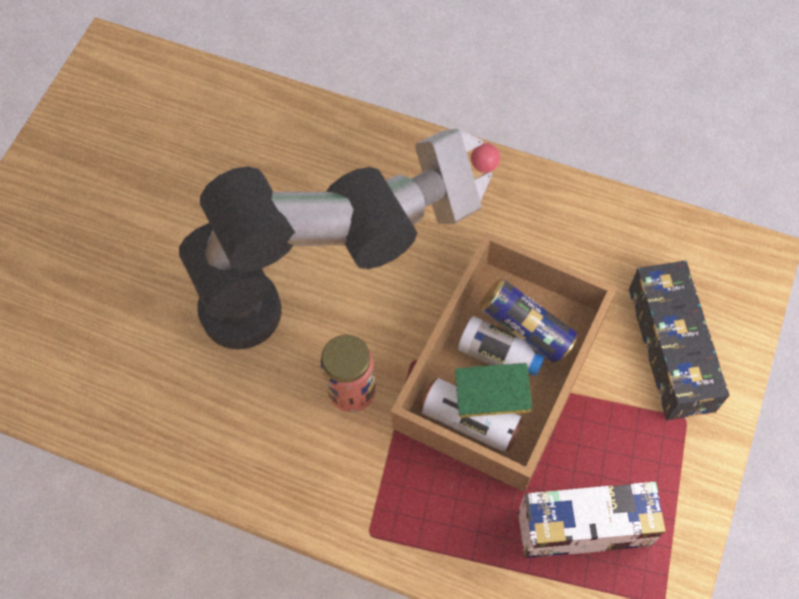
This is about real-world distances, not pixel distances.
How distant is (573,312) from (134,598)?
1112 mm

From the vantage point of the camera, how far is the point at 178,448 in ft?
4.560

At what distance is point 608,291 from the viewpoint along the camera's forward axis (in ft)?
4.570

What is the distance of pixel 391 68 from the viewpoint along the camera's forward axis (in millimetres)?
2538

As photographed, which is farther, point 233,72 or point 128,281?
point 233,72

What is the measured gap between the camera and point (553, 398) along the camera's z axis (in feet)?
4.607

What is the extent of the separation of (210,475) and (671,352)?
64.7 centimetres

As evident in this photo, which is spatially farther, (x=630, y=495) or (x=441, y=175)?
(x=441, y=175)

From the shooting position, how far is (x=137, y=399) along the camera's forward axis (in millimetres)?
1421

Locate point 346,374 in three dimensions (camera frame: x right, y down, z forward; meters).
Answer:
(-0.069, 0.097, 1.292)

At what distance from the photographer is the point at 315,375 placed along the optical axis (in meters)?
1.430

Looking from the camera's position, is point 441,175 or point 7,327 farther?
point 7,327

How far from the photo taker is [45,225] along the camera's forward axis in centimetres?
154.5

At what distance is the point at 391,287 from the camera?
1.487 meters

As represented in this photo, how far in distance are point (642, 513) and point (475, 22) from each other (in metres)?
1.672

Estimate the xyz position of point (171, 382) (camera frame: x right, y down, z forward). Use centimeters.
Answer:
(-32.5, 11.9, 143.1)

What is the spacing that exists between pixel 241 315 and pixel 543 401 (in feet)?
1.440
